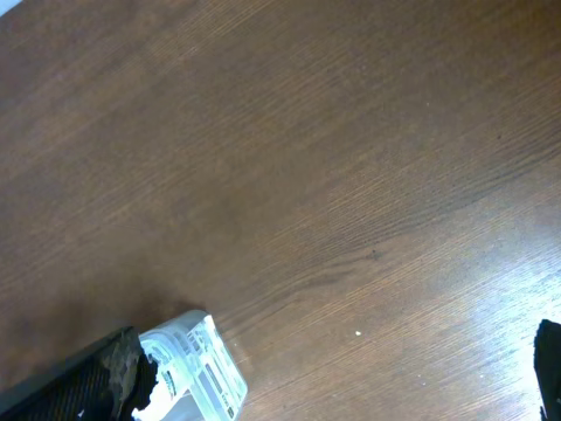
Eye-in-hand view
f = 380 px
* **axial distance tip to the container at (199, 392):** 149 mm
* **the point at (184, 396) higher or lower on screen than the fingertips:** lower
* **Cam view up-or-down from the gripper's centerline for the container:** down
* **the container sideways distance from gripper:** 104 mm to the left
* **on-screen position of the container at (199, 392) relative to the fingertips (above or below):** below
